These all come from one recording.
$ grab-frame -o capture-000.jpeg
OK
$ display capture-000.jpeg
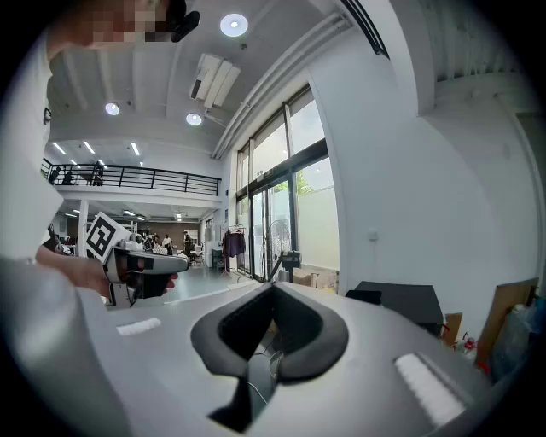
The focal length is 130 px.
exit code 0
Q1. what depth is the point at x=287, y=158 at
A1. approx. 2.43 meters

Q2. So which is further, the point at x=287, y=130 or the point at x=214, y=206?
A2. the point at x=214, y=206

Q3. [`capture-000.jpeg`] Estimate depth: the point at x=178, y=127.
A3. approx. 3.89 meters

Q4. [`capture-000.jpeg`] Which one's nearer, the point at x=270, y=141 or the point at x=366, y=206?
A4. the point at x=366, y=206

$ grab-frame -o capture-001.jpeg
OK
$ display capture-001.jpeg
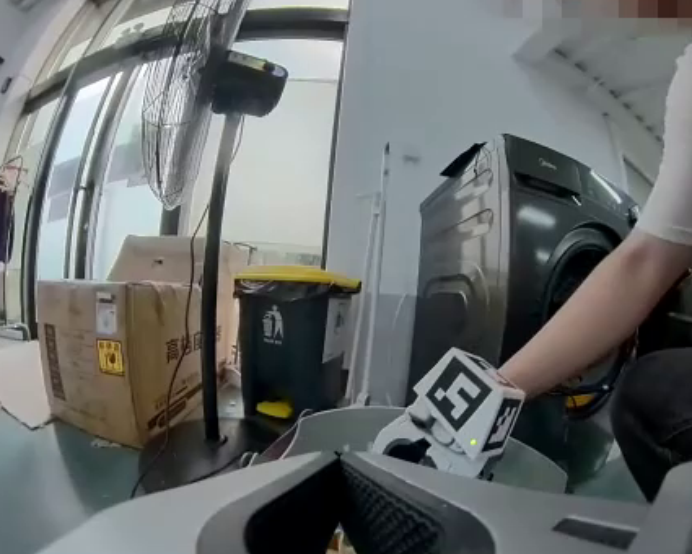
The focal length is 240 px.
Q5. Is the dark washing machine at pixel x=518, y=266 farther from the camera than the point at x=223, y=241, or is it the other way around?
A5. the point at x=223, y=241

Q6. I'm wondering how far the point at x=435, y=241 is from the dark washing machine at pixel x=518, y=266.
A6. approx. 0.37 meters

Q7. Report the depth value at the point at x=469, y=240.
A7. approx. 0.57 meters

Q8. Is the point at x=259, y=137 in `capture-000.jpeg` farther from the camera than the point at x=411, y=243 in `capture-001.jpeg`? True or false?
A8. true

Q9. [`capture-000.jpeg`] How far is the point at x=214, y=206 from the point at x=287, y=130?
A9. approx. 3.69 meters

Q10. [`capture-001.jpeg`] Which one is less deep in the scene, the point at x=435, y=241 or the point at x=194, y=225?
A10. the point at x=435, y=241

